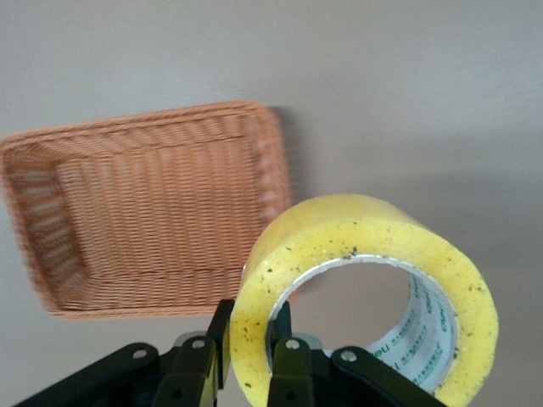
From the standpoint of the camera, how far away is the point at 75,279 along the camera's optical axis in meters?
0.459

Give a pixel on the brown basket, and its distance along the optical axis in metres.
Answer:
(143, 211), 0.442 metres

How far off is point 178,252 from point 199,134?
0.543 ft

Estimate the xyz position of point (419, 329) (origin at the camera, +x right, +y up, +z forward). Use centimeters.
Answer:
(7.6, -6.4, 17.0)

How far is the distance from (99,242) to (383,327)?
1.349ft

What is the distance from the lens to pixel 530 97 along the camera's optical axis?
36.0 centimetres

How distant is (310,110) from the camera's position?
38.9 cm

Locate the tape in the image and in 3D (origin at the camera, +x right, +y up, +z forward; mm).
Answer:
[365, 245], at (35, -15, 127)

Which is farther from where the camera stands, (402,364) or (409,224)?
(402,364)

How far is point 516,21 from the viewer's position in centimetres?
34.6

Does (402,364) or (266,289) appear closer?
(266,289)

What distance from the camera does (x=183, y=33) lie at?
1.263 ft

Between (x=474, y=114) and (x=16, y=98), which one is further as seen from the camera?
(x=16, y=98)

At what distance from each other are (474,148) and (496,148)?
2.4cm

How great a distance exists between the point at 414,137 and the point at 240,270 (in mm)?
274

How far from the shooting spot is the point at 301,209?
0.159m

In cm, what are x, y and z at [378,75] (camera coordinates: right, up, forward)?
(11.9, 15.0, 37.3)

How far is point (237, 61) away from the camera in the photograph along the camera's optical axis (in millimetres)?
385

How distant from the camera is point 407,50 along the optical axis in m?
0.363
